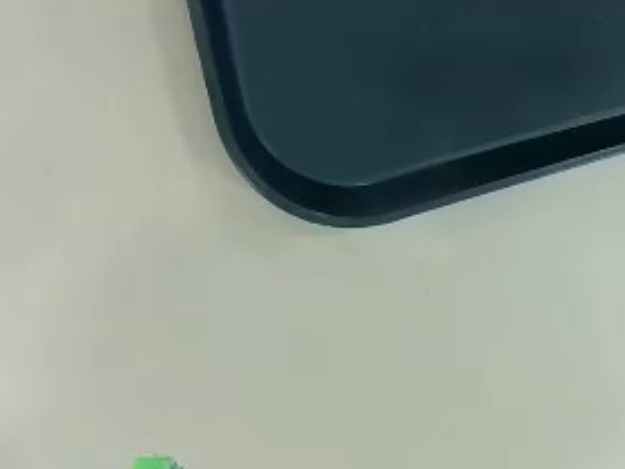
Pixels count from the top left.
(1) Looking at this photo, what's the depth of the surface at (255, 443)? Round it.
Solution: ~37 cm
(2) I'm wondering how far the surface at (255, 443) is from the surface at (304, 1). Round it.
Solution: ~20 cm
(3) the surface at (168, 407) or the surface at (123, 59) nearer to camera
Solution: the surface at (123, 59)
(4) Depth-wise, how much farther is the surface at (360, 251) than the surface at (304, 1)? Round it.
Solution: ~5 cm
(5) What's the depth to the surface at (416, 443)? Round it.
Solution: ~39 cm
(6) Camera-to-surface at (514, 36) range? Round it.
Solution: ~33 cm
(7) What is the distance between the surface at (360, 251) and the surface at (514, 36), measured point to point? Round it.
Solution: ~11 cm
